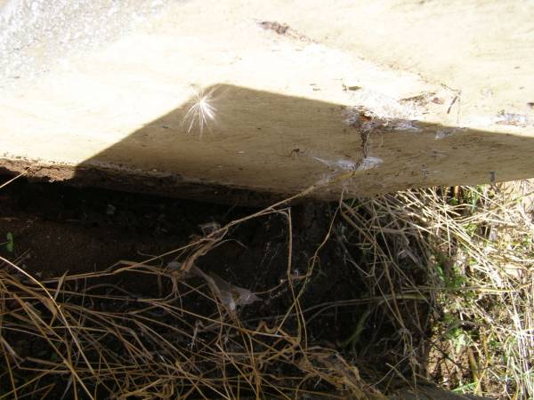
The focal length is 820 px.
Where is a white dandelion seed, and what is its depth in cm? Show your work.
Pixel: (200, 111)
Opposite edges: (188, 132), (212, 89)
Apparent span = √((212 − 188)² + (132 − 89)²) = 49 px
True span ≈ 2.8 cm
Distance from the camera = focal length × true span ÷ apparent span = 820 × 2.8 ÷ 49 = 46.9 cm
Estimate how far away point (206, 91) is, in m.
0.435
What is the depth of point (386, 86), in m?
0.454
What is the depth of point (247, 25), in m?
0.384
